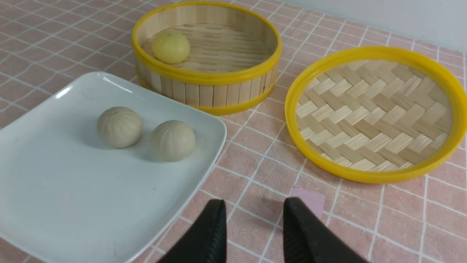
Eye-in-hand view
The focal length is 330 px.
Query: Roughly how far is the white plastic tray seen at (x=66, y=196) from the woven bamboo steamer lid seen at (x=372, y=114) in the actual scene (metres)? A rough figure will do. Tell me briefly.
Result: The distance is about 0.39 metres.
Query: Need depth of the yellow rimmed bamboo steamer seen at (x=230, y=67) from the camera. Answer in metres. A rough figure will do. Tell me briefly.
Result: Looks like 0.51 metres.
